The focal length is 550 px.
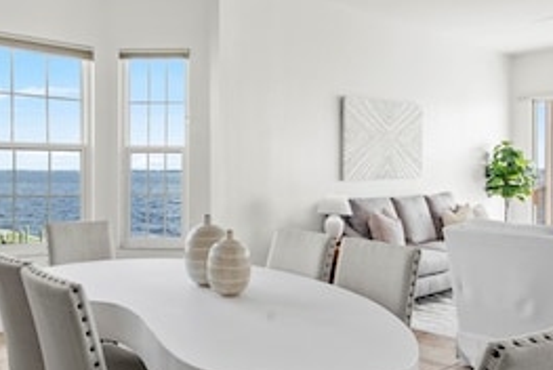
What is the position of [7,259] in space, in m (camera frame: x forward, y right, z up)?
(1.89, -0.96, -0.27)

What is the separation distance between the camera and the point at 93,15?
4476 mm

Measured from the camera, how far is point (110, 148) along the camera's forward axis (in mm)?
4552

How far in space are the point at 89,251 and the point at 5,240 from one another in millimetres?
1325

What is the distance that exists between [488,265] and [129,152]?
2.92 m

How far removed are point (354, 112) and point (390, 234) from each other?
1367 mm

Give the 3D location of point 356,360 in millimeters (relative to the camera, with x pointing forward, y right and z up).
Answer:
(1438, 198, -453)

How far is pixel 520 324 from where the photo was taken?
3.12m

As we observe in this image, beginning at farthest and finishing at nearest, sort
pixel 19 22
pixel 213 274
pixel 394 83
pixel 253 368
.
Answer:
pixel 394 83
pixel 19 22
pixel 213 274
pixel 253 368

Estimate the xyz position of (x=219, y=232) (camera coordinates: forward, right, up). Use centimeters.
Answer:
(234, -25, -20)

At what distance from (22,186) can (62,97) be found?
0.78 metres

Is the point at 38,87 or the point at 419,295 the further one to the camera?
the point at 419,295

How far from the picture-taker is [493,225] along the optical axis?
3234 millimetres

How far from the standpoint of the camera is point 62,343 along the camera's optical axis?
5.26ft

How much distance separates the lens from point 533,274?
301 cm

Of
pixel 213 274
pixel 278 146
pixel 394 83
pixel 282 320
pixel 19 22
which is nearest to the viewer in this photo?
pixel 282 320

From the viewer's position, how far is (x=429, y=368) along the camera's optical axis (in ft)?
11.6

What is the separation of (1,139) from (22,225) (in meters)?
0.68

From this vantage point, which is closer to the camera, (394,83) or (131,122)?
(131,122)

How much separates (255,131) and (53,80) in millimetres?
1715

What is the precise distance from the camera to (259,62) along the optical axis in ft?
16.0

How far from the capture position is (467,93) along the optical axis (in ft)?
24.4

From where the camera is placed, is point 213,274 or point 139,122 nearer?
point 213,274
